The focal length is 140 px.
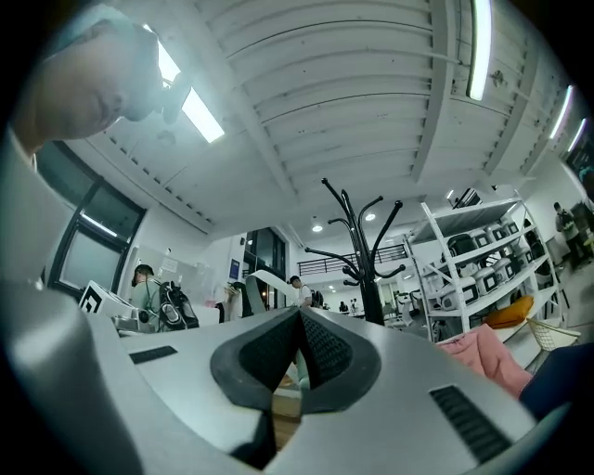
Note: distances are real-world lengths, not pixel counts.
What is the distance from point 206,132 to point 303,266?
4.726 metres

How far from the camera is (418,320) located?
3.431m

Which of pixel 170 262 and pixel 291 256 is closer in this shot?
pixel 170 262

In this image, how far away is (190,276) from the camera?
5.630 ft

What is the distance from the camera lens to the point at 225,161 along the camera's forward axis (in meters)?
1.523

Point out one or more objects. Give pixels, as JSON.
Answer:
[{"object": "umbrella", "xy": [295, 371]}]

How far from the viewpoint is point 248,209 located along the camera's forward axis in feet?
7.740

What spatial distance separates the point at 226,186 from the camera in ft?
6.201

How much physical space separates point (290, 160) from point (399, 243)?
570.6cm

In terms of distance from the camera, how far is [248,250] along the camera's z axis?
4.142 m

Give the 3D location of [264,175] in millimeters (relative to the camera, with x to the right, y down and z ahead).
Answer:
(-479, -846, 1793)

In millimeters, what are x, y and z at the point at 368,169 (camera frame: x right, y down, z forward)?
(964, -960, 1739)

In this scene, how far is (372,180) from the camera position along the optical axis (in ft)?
6.249

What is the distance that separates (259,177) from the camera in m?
1.812

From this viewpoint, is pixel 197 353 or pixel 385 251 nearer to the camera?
pixel 197 353

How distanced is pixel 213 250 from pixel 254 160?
2.071m

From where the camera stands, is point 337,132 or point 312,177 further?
point 312,177

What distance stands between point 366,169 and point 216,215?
2676 mm
